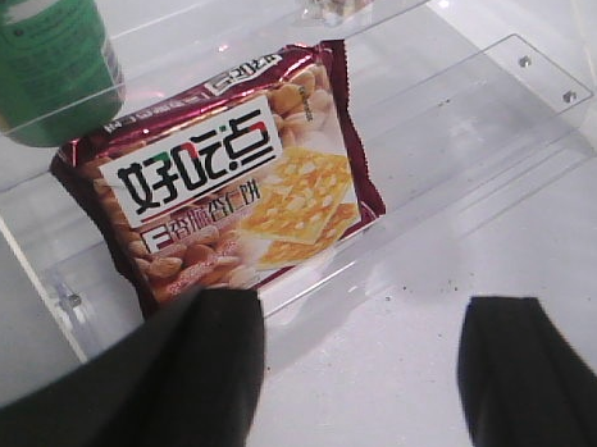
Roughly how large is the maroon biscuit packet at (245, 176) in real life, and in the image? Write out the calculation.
Actual size: about 13.6 cm
Endpoints: (105, 239), (353, 129)
Size in the image = sqrt((353 - 105)^2 + (239 - 129)^2) = 271 px
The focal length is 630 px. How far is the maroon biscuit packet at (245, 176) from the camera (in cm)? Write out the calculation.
Depth = focal length * actual size / size in the image = 630 * 13.6 / 271 = 31.6 cm
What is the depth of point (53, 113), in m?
0.282
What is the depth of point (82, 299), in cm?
37.0
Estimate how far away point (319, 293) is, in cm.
37.1
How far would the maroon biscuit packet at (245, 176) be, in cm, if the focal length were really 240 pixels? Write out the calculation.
Depth = focal length * actual size / size in the image = 240 * 13.6 / 271 = 12.0 cm
